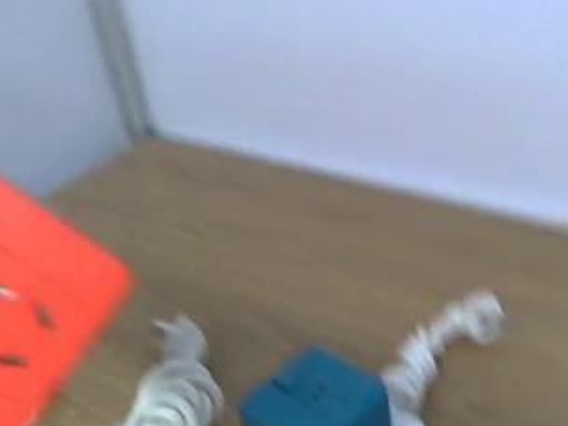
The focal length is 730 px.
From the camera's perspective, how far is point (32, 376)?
194 millimetres

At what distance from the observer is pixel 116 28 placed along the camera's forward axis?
0.894 m

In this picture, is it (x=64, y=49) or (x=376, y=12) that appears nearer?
(x=376, y=12)

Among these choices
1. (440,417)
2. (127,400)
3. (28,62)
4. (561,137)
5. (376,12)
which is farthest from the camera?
(28,62)

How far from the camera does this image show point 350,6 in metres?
0.680

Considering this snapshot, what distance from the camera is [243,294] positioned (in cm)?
60.6

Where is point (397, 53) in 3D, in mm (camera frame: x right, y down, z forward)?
(104, -145, 674)

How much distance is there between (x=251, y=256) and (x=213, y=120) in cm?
27.6

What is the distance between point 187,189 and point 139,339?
9.36 inches

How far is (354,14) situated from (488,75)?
5.49 inches

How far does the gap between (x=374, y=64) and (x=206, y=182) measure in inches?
8.70

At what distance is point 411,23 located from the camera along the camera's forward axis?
648 millimetres

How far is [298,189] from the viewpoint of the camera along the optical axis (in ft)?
2.447

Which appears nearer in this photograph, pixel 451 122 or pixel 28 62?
pixel 451 122

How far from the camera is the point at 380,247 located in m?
0.636

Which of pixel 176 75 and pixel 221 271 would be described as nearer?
pixel 221 271

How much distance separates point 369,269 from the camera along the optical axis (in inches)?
23.95

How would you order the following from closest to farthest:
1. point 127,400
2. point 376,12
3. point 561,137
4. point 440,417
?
point 440,417, point 127,400, point 561,137, point 376,12

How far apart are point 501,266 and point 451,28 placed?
0.207 meters

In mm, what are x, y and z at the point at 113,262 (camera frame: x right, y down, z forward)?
(-47, 14, 203)

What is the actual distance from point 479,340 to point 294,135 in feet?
1.208

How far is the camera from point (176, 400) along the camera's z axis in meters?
0.452

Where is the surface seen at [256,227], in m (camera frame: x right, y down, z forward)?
(-0.025, 0.014, 0.696)
